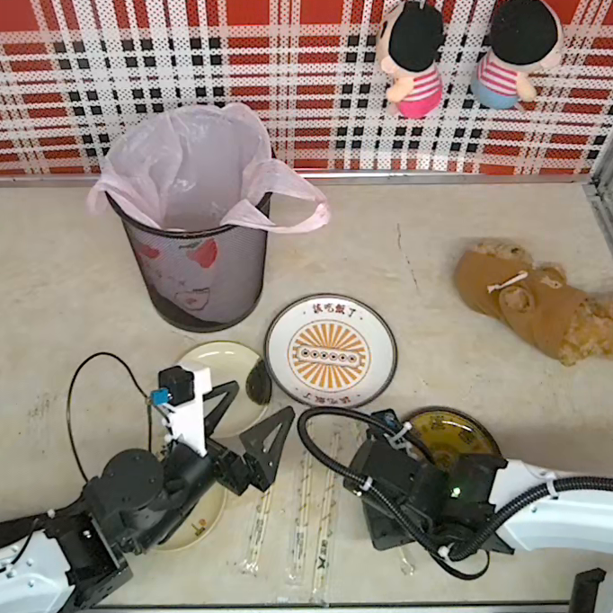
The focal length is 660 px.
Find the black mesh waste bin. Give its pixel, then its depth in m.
(201, 278), 0.906 m
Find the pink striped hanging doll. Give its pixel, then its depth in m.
(409, 50), 0.971 m
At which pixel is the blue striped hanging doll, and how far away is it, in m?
(526, 33), 0.934 m
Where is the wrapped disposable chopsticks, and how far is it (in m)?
(326, 519), 0.848 m
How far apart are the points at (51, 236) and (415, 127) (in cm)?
69.3
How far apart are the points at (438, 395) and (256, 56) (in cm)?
61.0
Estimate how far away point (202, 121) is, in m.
0.950
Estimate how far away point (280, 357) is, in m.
0.990
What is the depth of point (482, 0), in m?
1.014
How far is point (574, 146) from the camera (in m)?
1.231
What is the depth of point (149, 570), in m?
0.817
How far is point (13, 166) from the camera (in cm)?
126.8
